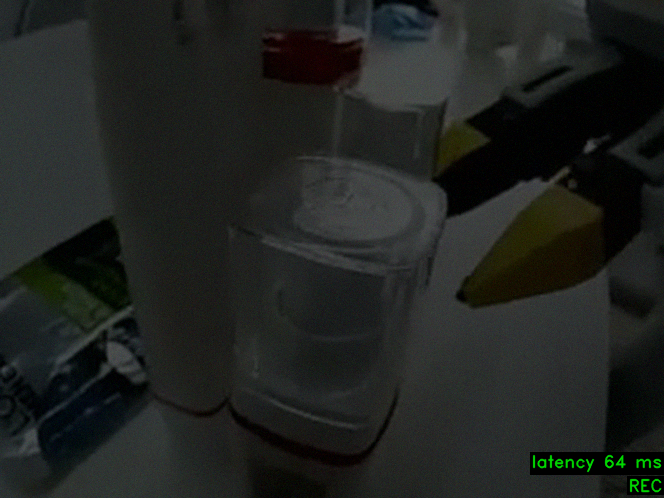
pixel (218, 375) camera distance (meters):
0.131
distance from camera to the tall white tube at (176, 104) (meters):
0.086
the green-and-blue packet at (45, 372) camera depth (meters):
0.175
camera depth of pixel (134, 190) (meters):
0.094
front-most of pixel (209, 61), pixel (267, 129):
pixel (209, 61)
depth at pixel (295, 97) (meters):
0.125
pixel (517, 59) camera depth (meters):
0.911
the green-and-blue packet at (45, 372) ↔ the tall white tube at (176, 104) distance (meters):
0.147
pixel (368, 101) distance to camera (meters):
0.119
